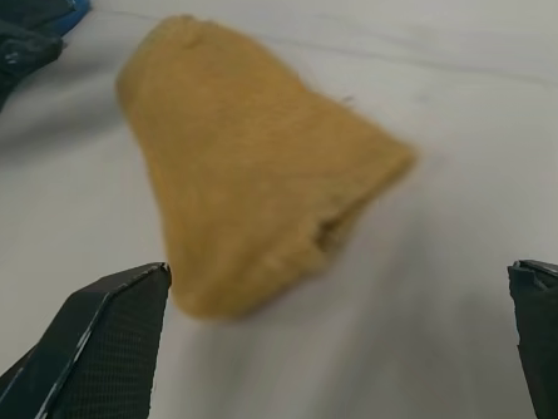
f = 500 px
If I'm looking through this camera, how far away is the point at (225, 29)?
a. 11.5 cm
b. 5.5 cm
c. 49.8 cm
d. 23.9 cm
d
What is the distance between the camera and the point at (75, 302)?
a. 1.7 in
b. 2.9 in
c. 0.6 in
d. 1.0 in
b
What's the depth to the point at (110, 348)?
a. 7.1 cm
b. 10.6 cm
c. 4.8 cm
a
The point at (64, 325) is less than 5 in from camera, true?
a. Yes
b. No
a
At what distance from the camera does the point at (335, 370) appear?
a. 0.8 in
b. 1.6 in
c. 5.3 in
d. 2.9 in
c
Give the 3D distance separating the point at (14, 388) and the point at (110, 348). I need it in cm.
1.4 cm
